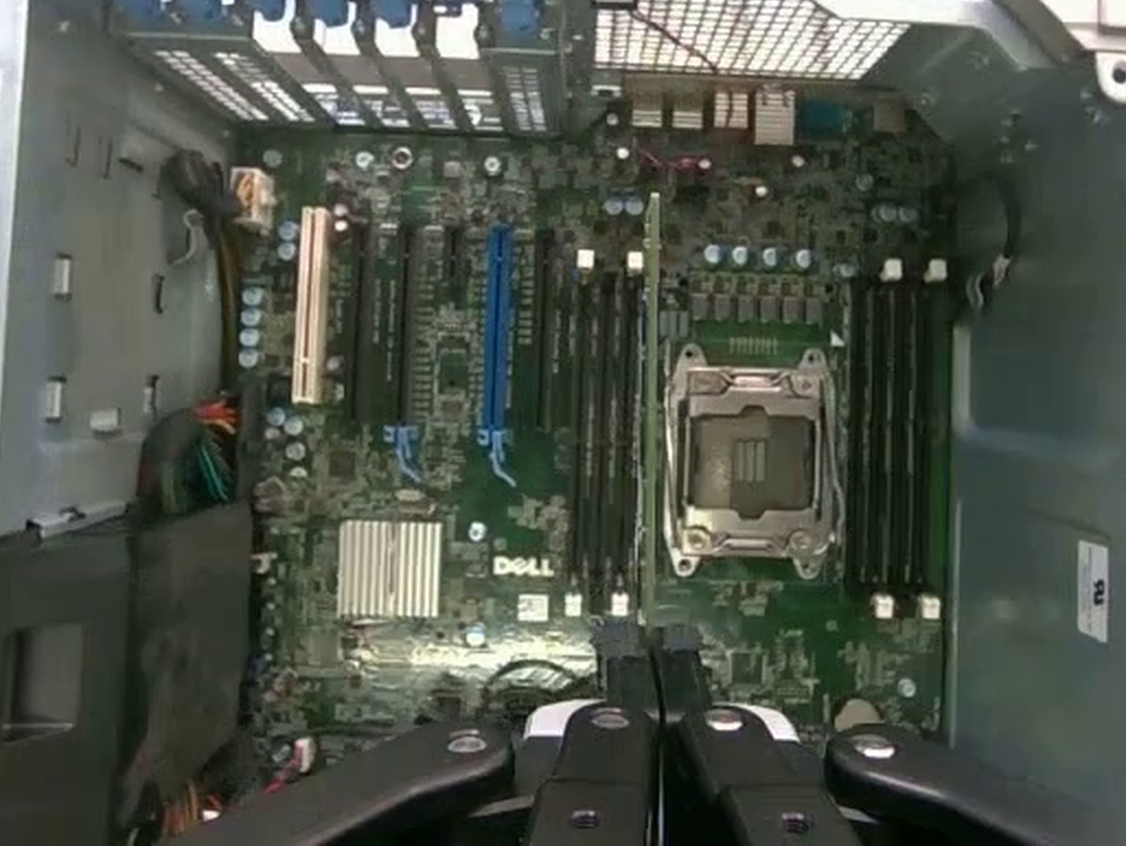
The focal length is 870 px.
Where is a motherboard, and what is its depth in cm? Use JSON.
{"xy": [599, 375], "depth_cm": 38.6}
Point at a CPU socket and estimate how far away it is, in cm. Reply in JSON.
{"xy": [750, 430], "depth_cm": 38.6}
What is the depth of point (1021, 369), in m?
0.33
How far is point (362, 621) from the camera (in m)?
0.38
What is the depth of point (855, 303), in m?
0.39
